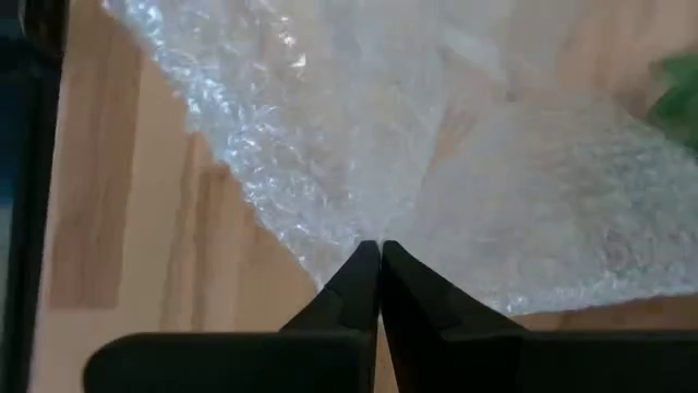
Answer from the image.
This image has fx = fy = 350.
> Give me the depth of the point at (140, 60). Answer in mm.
The depth is 256 millimetres.
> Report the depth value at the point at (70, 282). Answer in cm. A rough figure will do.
Looks like 25 centimetres.
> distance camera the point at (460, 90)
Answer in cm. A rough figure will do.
Its depth is about 34 centimetres.
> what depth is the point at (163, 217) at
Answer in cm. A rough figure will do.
Around 27 centimetres.
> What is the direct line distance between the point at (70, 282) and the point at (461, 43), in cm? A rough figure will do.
Just about 38 centimetres.
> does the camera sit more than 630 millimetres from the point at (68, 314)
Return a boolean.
False
